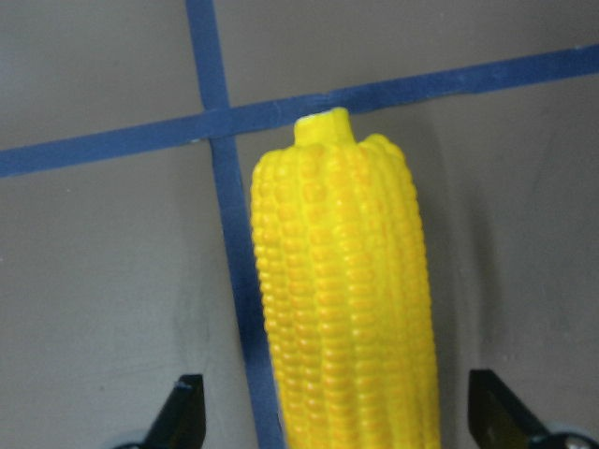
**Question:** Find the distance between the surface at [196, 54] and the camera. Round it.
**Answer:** Somewhere near 0.16 metres.

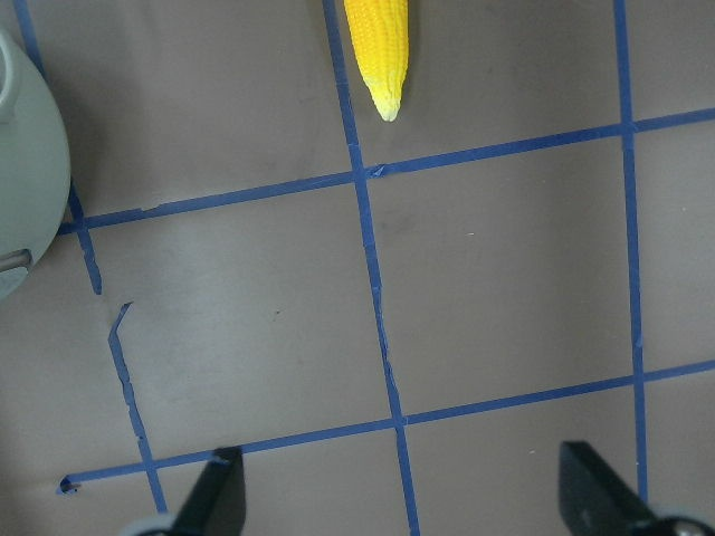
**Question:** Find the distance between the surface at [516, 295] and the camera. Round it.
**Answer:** Somewhere near 0.48 metres.

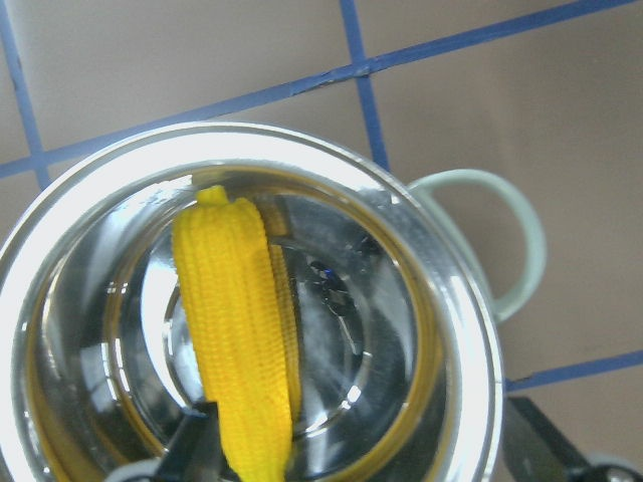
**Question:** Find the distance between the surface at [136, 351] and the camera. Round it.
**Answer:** Somewhere near 0.29 metres.

